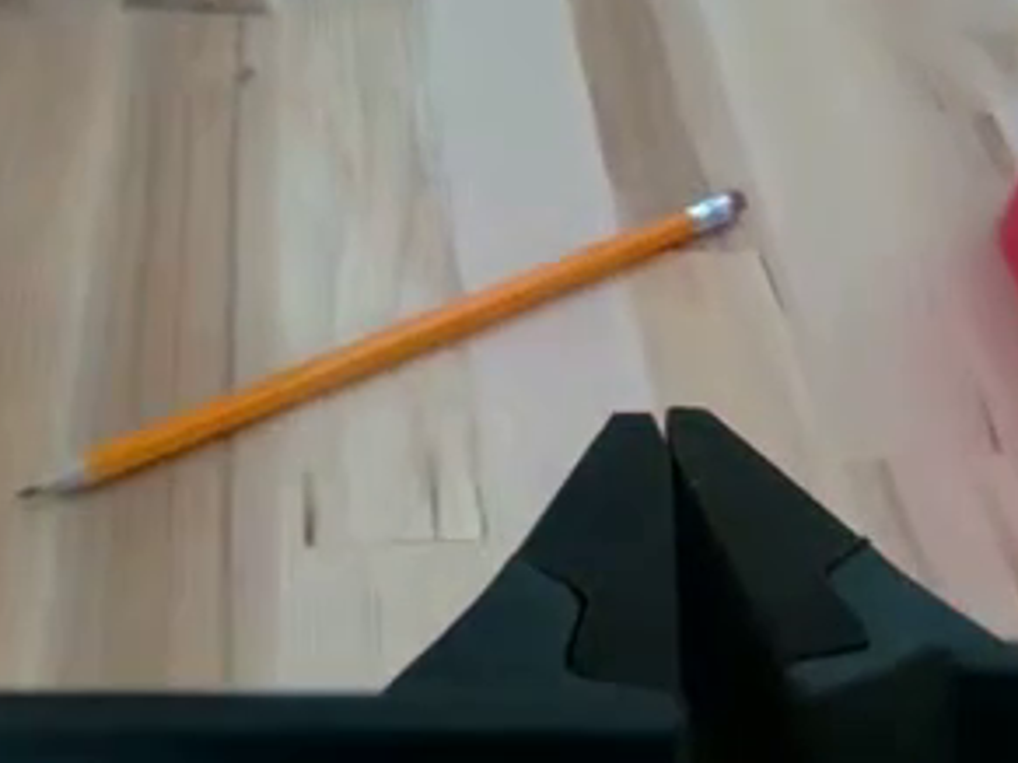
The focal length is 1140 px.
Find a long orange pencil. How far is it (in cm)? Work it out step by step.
Position in the image: (453, 323)
Edge pixels: (23, 496), (742, 204)
Apparent size = √((742 - 23)² + (496 - 204)²) = 776 px
Real size ≈ 19.2 cm
Distance from the camera = focal length · real size / apparent size = 1140 · 19.2 / 776 = 28.2 cm
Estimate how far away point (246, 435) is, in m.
0.248
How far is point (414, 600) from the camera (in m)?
0.233
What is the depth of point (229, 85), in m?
0.310
